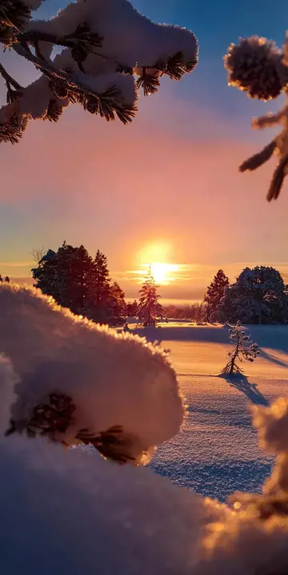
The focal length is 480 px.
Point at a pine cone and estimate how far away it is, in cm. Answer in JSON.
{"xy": [255, 67], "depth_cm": 40.0}
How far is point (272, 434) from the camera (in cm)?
38.7
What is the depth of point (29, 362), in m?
0.397
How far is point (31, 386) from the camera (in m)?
0.397
